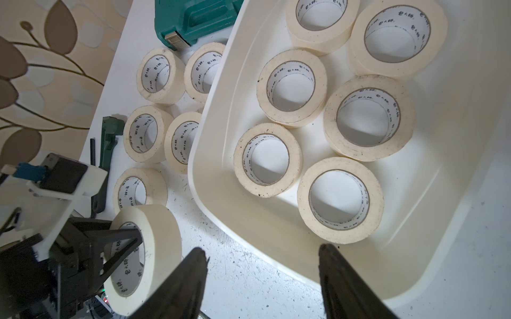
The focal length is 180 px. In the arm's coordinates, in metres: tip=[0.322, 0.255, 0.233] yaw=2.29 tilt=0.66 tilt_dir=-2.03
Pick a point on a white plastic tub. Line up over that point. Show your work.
White plastic tub: at (412, 228)
Where the gripper would land: (296, 207)
Offset right in the picture: about 0.148 m
Offset up in the picture: about -0.015 m
Picture right, in the arm's axes = (cos(yaw), sin(yaw)) = (cos(2.29), sin(2.29)) = (-0.659, 0.752)
Picture up, in the arm's axes = (-sin(yaw), cos(yaw)) = (-0.752, -0.659)
Move = offset right * picture right + offset up * picture up = 0.148 * (-0.659, 0.752) + (-0.015) * (-0.752, -0.659) = (-0.086, 0.121) m
Goal = tip + move = (0.322, 0.255) + (-0.086, 0.121) = (0.236, 0.376) m
Length of the move = sqrt((-0.086)^2 + 0.121^2) = 0.148 m
Lined up already (within 0.02 m)? 0.148 >= 0.02, so no
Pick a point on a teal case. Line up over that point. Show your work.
Teal case: at (192, 18)
Where the gripper would land: (296, 207)
Offset right in the picture: about -0.198 m
Offset up in the picture: about 0.351 m
Picture right, in the arm's axes = (cos(yaw), sin(yaw)) = (cos(2.29), sin(2.29)) = (-0.659, 0.752)
Picture up, in the arm's axes = (-sin(yaw), cos(yaw)) = (-0.752, -0.659)
Move = offset right * picture right + offset up * picture up = -0.198 * (-0.659, 0.752) + 0.351 * (-0.752, -0.659) = (-0.133, -0.380) m
Goal = tip + move = (0.322, 0.255) + (-0.133, -0.380) = (0.189, -0.125) m
Length of the move = sqrt((-0.133)^2 + (-0.380)^2) = 0.403 m
Lined up already (within 0.02 m)? 0.403 >= 0.02, so no
